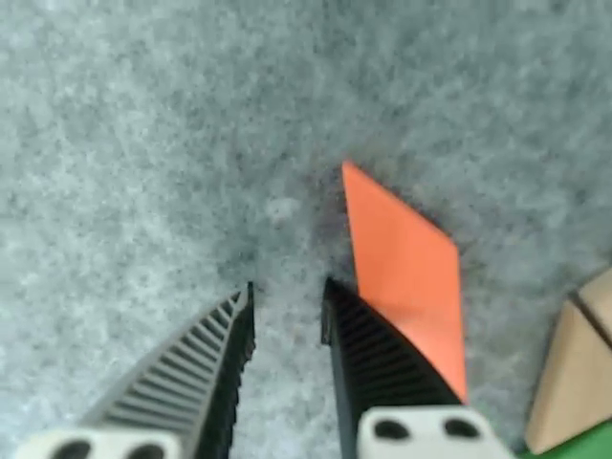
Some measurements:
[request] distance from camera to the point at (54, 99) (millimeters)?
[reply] 95 mm
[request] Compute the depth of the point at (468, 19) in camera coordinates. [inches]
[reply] 3.5 in
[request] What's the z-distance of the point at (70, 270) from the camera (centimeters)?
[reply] 11.1 cm
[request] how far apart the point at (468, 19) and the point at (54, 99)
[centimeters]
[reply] 8.9 cm
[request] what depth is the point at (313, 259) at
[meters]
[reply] 0.109 m
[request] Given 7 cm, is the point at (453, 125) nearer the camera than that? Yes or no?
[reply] no
